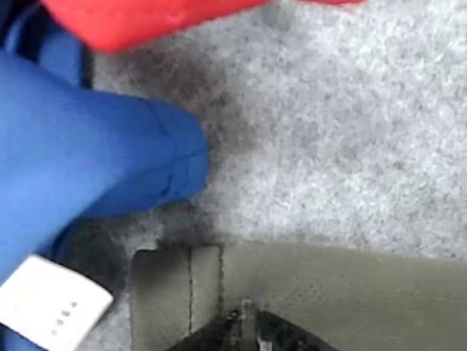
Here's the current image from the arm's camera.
Q: Looking at the white label at (46, 306), how wide is it?
A: 1.5 cm
Q: distance the blue shirt at (13, 171) and the white label at (46, 306)
A: 2.2 cm
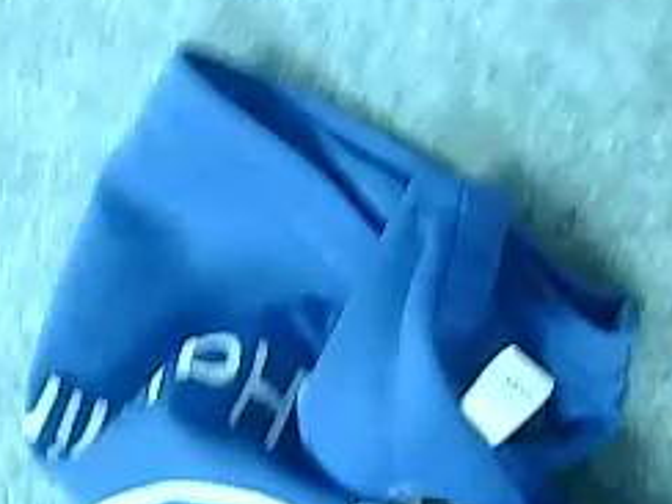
Q: Looking at the small white tag at (508, 397), how wide is it?
A: 1.7 cm
